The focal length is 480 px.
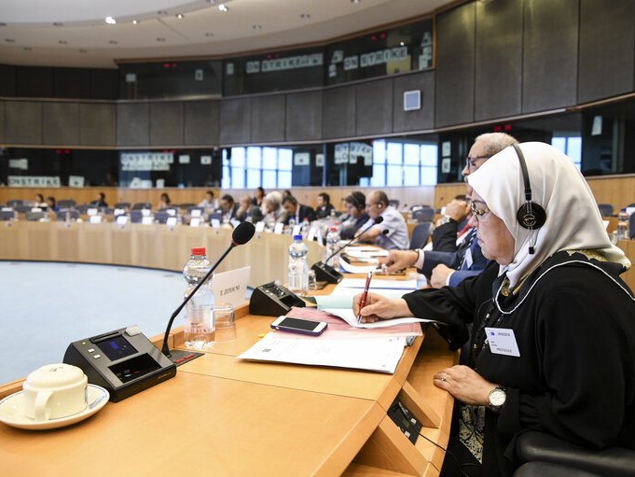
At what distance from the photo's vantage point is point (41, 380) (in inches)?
32.6

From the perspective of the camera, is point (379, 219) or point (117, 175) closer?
point (379, 219)

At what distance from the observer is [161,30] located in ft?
35.3

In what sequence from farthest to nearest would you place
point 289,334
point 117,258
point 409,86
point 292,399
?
point 409,86
point 117,258
point 289,334
point 292,399

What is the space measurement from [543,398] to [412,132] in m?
9.24

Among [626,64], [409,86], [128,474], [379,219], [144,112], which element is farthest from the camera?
[144,112]

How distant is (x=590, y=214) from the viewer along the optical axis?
1085mm

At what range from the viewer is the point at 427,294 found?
62.9 inches

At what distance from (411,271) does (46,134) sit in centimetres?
1352

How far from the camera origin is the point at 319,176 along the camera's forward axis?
37.7 ft

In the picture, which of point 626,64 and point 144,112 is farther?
point 144,112

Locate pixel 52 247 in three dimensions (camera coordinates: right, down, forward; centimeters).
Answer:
(-456, 16, 835)

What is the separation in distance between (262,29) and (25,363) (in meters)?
9.10

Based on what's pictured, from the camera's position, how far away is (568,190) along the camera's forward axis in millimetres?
1086

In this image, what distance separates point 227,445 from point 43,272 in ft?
25.0

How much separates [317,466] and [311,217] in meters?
7.31

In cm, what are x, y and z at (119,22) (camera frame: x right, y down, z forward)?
(-412, -449, 1013)

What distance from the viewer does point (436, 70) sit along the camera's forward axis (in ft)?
31.1

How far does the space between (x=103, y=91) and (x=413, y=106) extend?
9.12 metres

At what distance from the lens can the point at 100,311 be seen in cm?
474

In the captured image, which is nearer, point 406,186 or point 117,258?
point 117,258

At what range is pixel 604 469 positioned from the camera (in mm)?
879

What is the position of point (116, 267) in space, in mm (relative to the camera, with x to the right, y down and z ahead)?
(-3301, 474, 7956)
